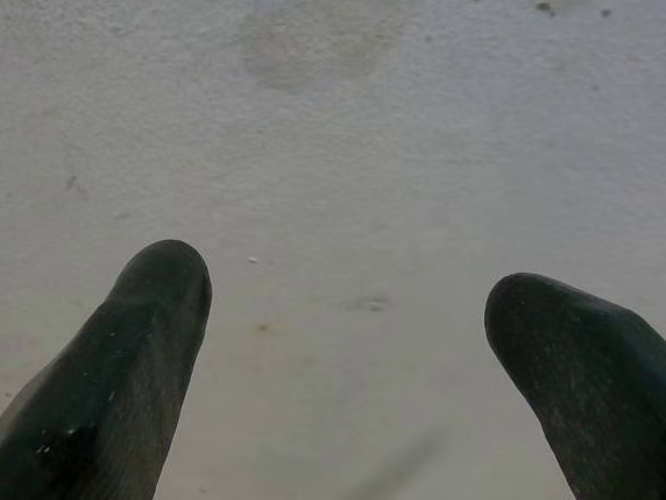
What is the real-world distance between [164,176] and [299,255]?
8.4 centimetres

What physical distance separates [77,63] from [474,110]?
0.580ft

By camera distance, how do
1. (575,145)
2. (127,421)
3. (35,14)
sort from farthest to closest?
1. (575,145)
2. (35,14)
3. (127,421)

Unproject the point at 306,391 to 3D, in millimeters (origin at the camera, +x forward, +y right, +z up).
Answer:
(350, -20, -105)

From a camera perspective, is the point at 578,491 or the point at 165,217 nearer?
the point at 578,491

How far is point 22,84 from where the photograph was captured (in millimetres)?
204

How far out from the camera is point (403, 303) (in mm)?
297

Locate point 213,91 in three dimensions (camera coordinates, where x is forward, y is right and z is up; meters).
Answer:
(0.210, -0.054, 0.071)

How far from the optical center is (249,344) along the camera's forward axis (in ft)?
1.038

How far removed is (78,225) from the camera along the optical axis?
25.1 cm

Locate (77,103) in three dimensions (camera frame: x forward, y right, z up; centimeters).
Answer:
(21.0, -11.6, 6.6)

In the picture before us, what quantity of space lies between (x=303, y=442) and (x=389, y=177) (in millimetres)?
255

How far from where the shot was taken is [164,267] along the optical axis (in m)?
0.089

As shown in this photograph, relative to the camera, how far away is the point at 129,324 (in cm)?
6.9

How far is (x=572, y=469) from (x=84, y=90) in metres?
0.225

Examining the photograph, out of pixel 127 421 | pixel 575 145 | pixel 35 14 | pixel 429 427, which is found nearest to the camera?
pixel 127 421

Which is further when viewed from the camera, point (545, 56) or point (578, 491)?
point (545, 56)

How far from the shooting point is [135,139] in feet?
0.729

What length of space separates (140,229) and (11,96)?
8.4 centimetres

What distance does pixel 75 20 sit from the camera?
0.623 ft

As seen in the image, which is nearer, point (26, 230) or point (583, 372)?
point (583, 372)

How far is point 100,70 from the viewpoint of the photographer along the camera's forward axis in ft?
0.663

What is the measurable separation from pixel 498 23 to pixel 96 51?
0.170 m
